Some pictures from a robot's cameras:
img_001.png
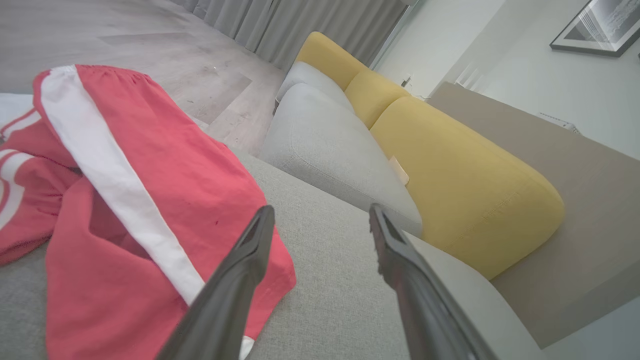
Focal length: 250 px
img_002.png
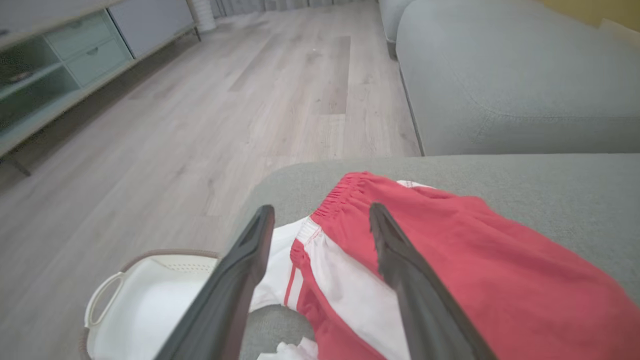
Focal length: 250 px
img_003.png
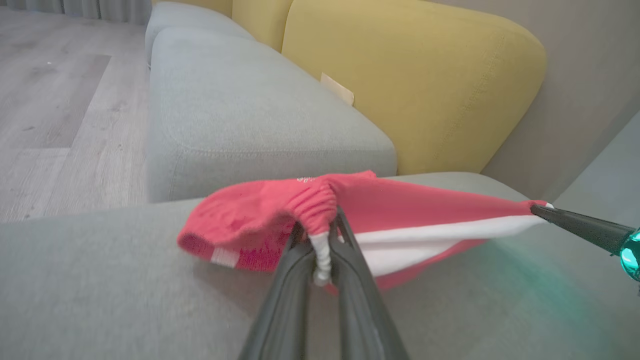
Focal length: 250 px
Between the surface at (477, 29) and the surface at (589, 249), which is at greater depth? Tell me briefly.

It's the surface at (477, 29).

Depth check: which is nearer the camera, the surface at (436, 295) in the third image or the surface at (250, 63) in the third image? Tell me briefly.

I'd say the surface at (436, 295) in the third image.

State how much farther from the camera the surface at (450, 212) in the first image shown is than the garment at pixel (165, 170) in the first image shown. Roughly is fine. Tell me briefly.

64 cm.

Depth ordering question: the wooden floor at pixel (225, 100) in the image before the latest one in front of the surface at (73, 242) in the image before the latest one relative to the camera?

No.

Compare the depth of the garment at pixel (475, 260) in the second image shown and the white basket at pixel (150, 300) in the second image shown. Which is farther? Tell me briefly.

That would be the white basket.

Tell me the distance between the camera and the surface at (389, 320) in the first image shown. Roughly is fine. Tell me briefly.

The depth is 30 cm.

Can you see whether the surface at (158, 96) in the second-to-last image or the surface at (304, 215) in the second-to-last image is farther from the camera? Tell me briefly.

Looks like the surface at (158, 96) in the second-to-last image.

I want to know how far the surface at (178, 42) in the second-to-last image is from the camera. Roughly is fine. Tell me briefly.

That's 246 cm.

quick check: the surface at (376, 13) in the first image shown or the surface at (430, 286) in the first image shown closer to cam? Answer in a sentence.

The surface at (430, 286) in the first image shown is the nearer one.

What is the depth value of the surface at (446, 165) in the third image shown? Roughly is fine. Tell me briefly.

Maybe 65 cm.

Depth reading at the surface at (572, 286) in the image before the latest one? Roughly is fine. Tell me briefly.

Close to 15 cm.

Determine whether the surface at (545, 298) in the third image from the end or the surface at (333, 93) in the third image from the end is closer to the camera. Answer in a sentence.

I'd say the surface at (545, 298) in the third image from the end.

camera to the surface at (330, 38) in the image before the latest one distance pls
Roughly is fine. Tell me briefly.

It's roughly 198 cm from the lens.

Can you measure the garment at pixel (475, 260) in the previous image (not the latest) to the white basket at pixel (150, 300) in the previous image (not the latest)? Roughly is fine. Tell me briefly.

Roughly 65 cm.

